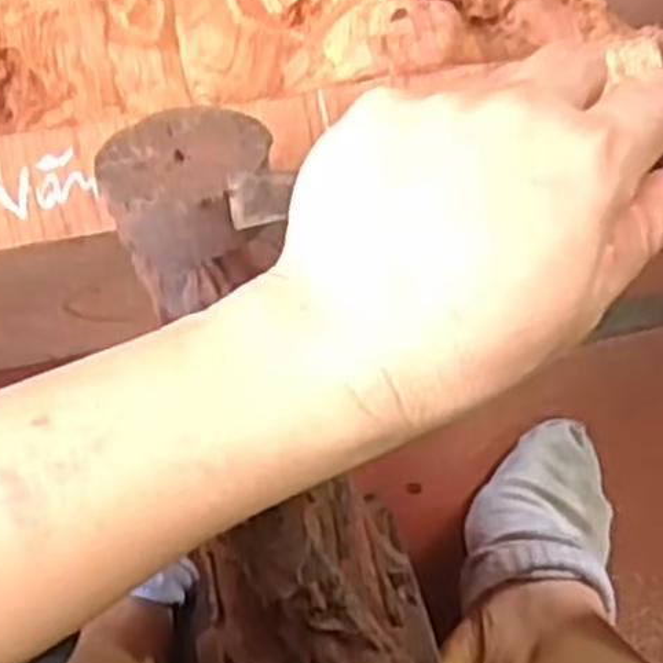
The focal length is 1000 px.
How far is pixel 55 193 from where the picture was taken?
1.079 feet

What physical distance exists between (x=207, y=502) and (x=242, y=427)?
1.9 cm

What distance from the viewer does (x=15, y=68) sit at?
399 mm

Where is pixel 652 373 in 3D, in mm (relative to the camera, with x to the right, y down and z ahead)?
(194, 27, 630)

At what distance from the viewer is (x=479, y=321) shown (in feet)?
0.790

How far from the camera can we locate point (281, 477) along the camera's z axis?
22.8cm

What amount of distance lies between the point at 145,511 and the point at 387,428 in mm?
62

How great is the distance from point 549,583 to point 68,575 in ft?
1.075

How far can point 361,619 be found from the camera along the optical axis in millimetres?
377

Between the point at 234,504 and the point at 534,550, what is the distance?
304 mm

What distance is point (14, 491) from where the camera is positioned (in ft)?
0.663

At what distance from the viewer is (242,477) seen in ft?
0.729

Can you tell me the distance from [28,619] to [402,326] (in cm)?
10.7

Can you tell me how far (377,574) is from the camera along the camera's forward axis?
0.406m

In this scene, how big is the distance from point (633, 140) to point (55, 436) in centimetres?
15.5

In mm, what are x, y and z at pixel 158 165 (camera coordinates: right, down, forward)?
(-49, -46, 278)

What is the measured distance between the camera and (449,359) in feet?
0.787

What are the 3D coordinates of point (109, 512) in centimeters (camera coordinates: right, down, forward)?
(-4.8, 3.9, 20.9)
